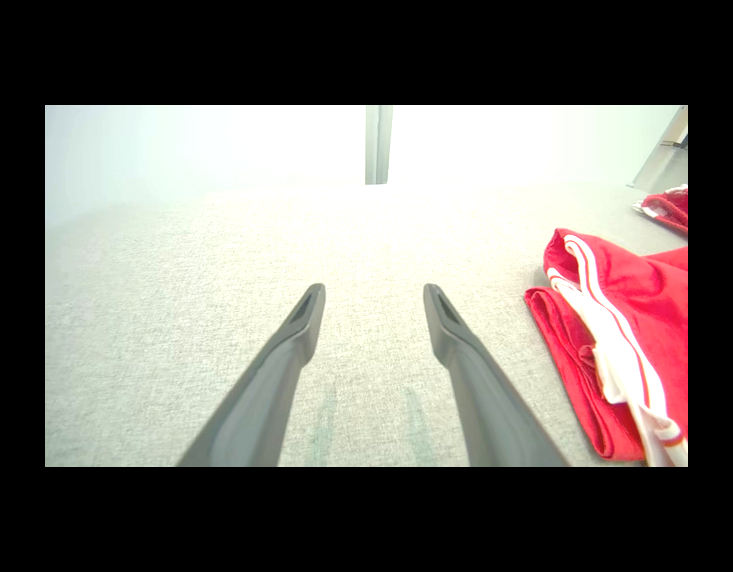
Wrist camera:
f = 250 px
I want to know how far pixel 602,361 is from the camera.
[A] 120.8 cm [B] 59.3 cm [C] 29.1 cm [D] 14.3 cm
[D]
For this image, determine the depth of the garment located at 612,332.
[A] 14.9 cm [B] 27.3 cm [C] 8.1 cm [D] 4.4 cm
[A]
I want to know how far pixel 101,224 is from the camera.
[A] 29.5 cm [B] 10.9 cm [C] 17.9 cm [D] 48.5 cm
[A]
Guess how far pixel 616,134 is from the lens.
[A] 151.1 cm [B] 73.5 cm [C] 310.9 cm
[B]
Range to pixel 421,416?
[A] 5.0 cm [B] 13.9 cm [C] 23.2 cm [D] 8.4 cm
[B]
